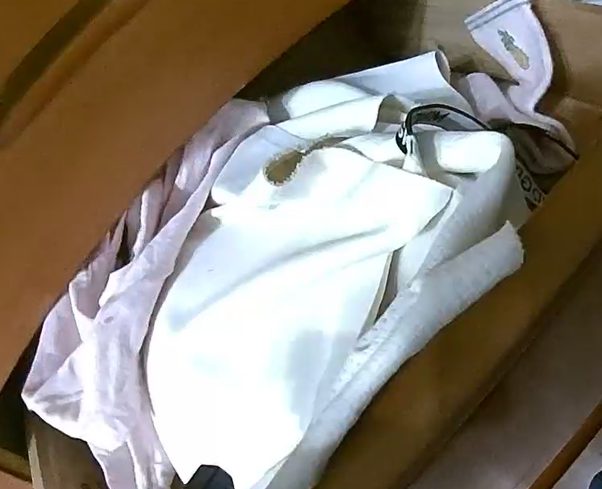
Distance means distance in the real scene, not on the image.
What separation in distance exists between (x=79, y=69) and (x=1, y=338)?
12.6 centimetres

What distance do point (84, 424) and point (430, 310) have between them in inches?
7.18

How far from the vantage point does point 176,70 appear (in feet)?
0.698

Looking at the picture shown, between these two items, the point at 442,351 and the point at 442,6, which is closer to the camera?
the point at 442,351

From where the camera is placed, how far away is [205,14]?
0.683ft

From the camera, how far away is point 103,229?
221mm

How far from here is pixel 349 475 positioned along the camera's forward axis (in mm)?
95

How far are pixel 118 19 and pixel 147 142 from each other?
5.9 centimetres

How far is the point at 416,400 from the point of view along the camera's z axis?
3.72 inches

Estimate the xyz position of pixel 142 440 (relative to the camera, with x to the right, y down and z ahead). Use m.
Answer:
(-0.074, 0.082, 0.201)

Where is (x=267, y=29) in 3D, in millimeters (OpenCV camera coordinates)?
(-20, -104, 224)

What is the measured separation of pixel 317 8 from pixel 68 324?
0.199 meters

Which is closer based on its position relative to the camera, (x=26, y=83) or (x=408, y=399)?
(x=408, y=399)

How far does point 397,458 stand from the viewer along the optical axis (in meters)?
0.091

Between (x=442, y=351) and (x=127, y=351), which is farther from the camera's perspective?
(x=127, y=351)

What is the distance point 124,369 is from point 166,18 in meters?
0.154

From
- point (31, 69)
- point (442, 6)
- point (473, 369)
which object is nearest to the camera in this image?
point (473, 369)

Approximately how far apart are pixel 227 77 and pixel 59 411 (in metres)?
0.178

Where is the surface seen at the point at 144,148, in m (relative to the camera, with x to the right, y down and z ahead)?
(-0.073, -0.046, 0.218)

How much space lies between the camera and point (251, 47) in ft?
0.737

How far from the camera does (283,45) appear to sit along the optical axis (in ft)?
0.760

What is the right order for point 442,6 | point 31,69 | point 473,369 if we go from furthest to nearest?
point 442,6 > point 31,69 > point 473,369

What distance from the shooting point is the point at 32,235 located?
0.663ft
